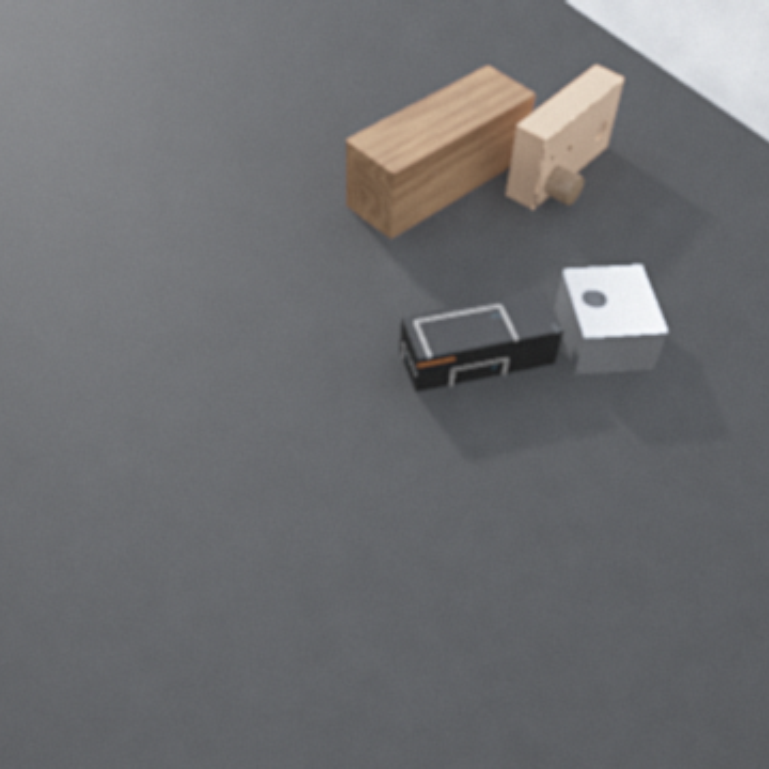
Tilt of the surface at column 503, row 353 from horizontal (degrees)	89°
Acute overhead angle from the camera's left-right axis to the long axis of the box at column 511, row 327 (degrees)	16°
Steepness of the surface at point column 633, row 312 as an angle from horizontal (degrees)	0°
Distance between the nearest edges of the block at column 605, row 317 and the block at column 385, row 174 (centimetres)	13.8 cm
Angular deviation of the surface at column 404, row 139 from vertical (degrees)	90°
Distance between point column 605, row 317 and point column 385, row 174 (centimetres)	20.1 cm
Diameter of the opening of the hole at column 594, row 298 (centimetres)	2.0 cm
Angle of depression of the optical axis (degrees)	50°
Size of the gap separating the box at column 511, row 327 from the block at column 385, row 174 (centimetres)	11.8 cm
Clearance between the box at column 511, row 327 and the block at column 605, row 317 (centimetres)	1.2 cm
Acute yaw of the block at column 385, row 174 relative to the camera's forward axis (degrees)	45°
